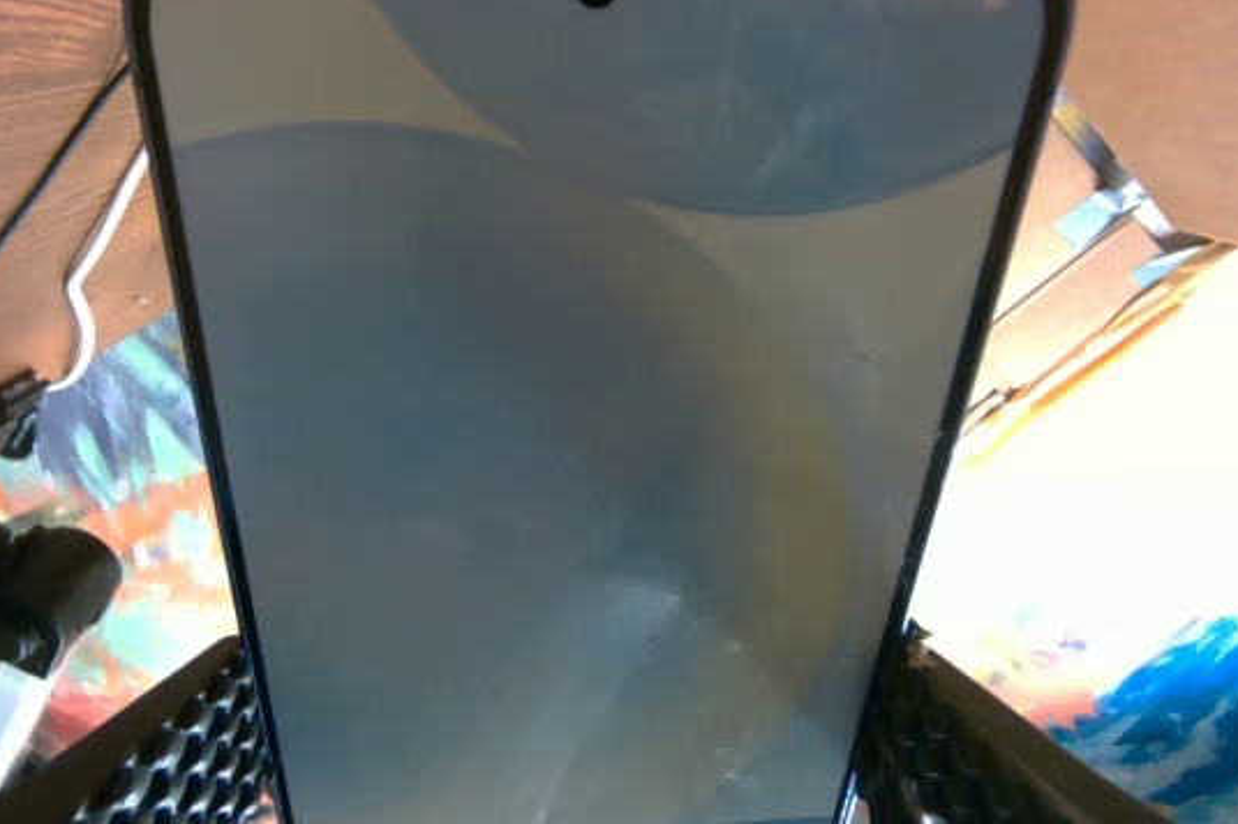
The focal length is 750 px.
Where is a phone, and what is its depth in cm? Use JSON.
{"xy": [590, 231], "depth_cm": 6.3}
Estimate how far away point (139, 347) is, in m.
1.022
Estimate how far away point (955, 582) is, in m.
1.103
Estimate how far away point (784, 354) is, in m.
0.066
